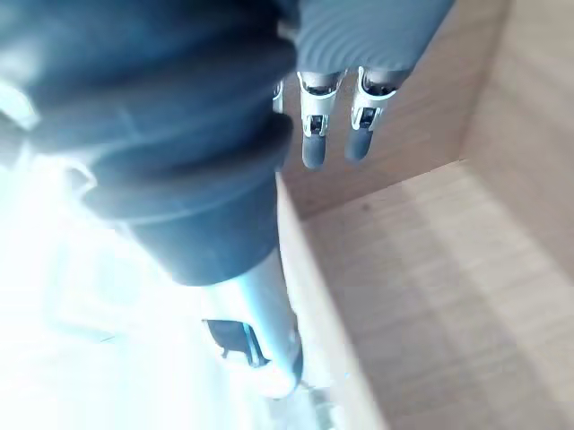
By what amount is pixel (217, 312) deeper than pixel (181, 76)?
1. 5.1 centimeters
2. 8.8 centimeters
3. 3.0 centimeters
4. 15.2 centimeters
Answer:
1
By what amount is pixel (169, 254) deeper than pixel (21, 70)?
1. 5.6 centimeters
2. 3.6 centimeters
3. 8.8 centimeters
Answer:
2
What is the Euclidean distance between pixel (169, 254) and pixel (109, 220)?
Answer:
1.9 centimeters.
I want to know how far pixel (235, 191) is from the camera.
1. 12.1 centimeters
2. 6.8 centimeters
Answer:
2
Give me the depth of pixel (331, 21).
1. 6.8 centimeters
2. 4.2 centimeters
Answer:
1
